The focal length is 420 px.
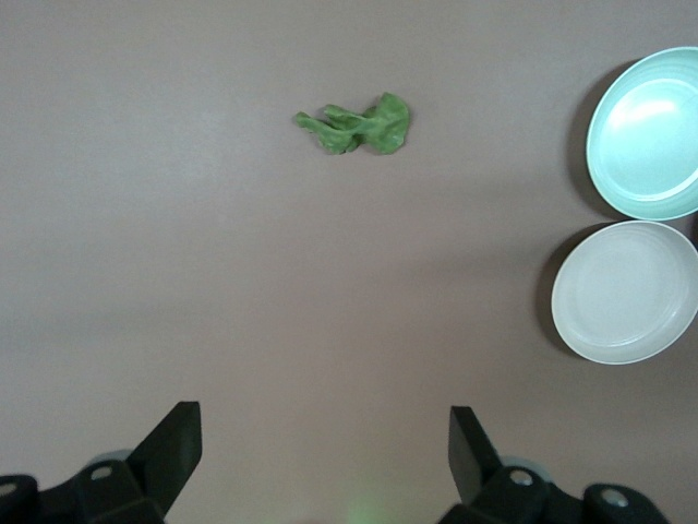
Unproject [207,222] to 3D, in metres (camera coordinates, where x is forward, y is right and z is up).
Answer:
(0.545, -0.187, 0.057)

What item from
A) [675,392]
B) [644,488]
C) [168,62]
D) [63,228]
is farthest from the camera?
[644,488]

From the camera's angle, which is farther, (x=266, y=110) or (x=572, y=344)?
(x=572, y=344)

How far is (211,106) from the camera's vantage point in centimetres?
51.1

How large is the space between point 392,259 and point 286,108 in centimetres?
23.1

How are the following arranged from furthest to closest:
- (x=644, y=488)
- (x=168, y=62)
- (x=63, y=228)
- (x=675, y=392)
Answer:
(x=644, y=488) → (x=675, y=392) → (x=63, y=228) → (x=168, y=62)

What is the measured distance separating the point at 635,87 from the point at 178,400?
72.4cm

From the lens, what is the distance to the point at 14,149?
1.705 ft

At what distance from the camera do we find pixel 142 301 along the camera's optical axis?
0.57m

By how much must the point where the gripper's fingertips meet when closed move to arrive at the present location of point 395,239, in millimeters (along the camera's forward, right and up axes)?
(389, 66, 98)

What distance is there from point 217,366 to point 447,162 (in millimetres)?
417

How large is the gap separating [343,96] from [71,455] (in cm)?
64.8

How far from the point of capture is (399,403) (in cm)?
61.2

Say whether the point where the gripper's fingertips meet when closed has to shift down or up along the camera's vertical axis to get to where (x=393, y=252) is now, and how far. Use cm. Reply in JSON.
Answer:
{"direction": "up", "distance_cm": 8.1}

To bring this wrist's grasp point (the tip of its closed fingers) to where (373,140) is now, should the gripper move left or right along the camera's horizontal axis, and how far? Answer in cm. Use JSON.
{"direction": "right", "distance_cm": 3.5}

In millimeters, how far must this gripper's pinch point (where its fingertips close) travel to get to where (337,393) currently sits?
459

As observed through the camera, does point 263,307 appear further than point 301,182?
Yes

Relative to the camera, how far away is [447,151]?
527 mm

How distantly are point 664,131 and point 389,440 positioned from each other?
1.798 feet

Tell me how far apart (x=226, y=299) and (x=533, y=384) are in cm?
45.1

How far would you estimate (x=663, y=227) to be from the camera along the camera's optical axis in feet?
1.74

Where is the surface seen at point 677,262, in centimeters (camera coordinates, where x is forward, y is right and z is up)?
(55.0, 42.7, 0.5)

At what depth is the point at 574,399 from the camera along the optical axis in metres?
0.61

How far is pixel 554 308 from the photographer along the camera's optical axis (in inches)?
21.92

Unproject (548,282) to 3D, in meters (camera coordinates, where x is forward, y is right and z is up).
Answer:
(0.569, 0.264, -0.021)

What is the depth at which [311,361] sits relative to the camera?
0.59 metres

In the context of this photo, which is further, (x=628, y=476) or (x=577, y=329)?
(x=628, y=476)
